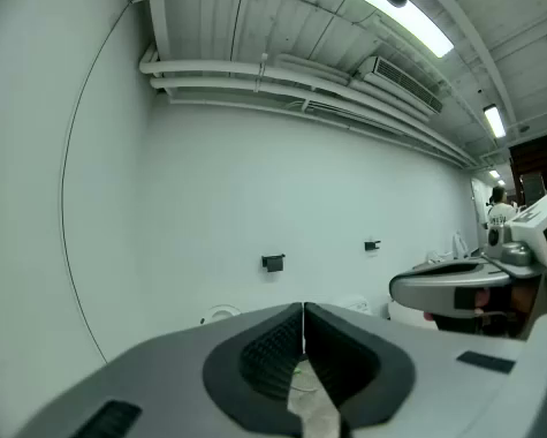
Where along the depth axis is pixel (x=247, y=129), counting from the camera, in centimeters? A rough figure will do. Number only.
156
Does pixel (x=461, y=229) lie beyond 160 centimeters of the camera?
Yes
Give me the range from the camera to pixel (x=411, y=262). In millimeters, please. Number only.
1863
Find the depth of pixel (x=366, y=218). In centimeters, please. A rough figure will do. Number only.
175
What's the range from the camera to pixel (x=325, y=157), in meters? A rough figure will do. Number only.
1.72
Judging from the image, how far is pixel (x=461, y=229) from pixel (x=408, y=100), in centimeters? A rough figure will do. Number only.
302
